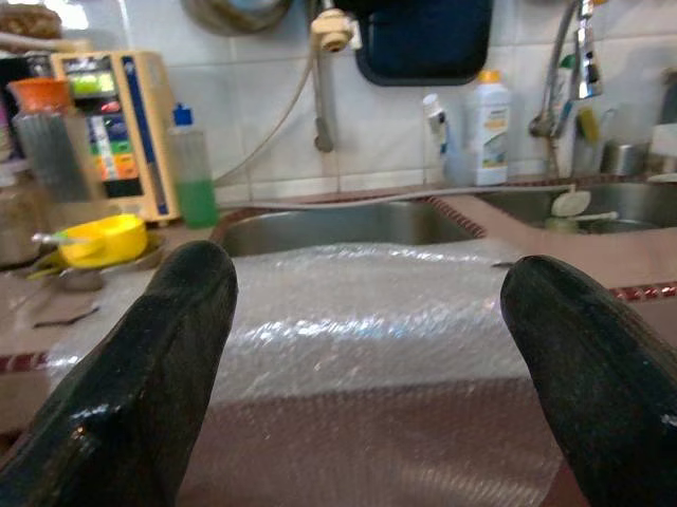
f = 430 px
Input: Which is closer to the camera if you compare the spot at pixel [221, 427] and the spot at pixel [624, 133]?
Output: the spot at pixel [221, 427]
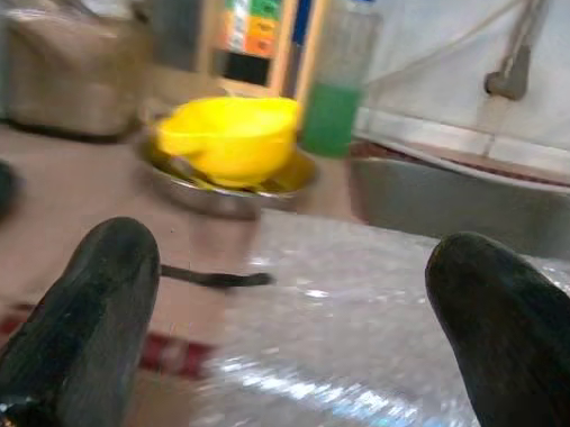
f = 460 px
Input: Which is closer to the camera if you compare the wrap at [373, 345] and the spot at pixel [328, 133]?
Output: the wrap at [373, 345]
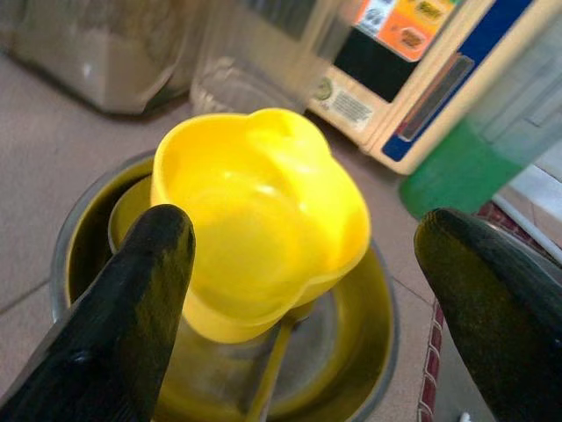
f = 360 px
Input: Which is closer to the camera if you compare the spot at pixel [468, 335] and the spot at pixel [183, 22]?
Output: the spot at pixel [468, 335]
